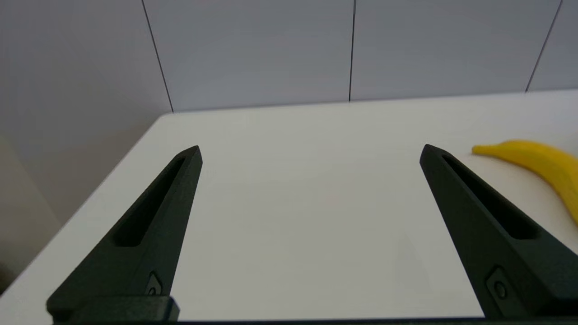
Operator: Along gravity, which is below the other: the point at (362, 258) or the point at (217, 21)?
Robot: the point at (362, 258)
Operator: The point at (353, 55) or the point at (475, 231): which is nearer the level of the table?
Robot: the point at (353, 55)
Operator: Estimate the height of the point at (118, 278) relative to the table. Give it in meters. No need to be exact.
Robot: about 0.19 metres
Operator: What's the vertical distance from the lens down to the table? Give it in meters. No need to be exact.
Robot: about 0.24 metres
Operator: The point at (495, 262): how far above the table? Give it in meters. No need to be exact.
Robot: about 0.17 metres
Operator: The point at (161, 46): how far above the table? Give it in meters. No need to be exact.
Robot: about 0.14 metres
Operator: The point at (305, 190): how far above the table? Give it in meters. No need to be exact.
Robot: about 0.00 metres
